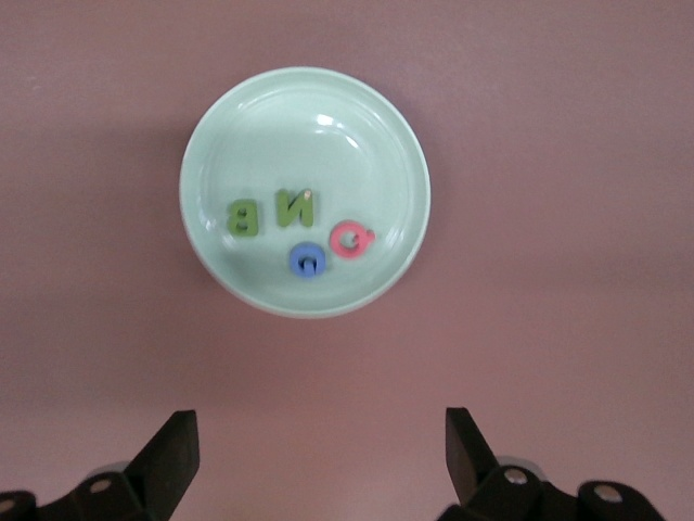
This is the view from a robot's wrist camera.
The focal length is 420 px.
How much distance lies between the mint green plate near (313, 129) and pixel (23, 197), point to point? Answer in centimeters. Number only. 25
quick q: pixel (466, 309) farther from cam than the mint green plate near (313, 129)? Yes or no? yes
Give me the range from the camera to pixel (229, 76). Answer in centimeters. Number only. 33
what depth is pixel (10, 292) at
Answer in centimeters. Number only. 38
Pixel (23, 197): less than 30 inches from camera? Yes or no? yes
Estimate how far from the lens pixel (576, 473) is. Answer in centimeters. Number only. 46
